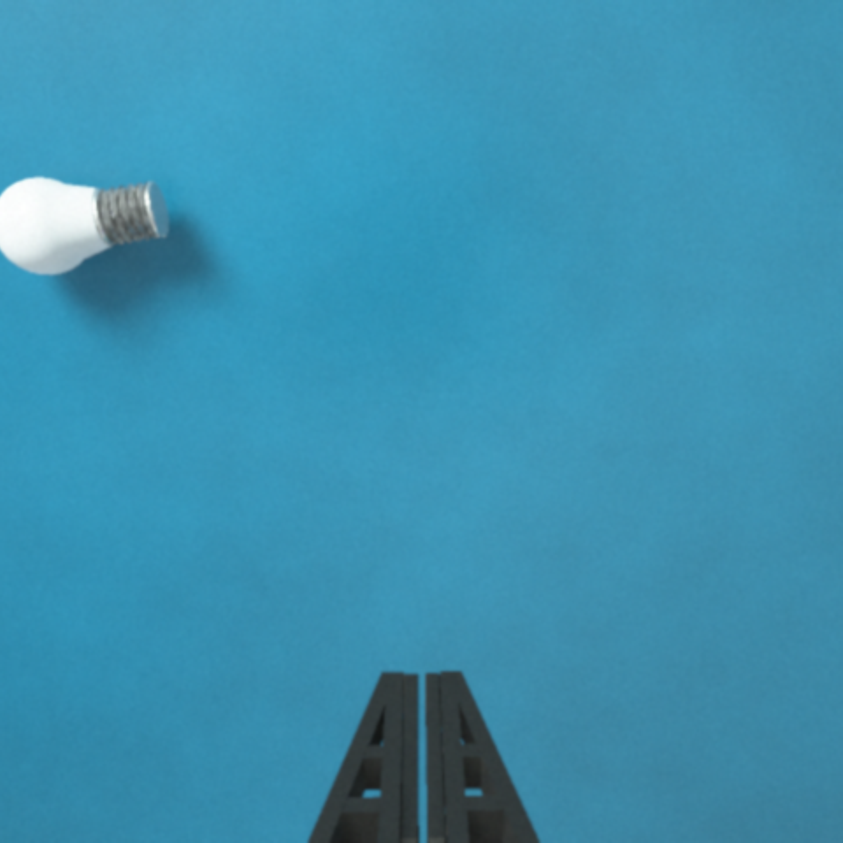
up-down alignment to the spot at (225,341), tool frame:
1.3 inches up
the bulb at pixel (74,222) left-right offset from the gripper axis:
2.8 inches to the left
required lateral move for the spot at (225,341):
left
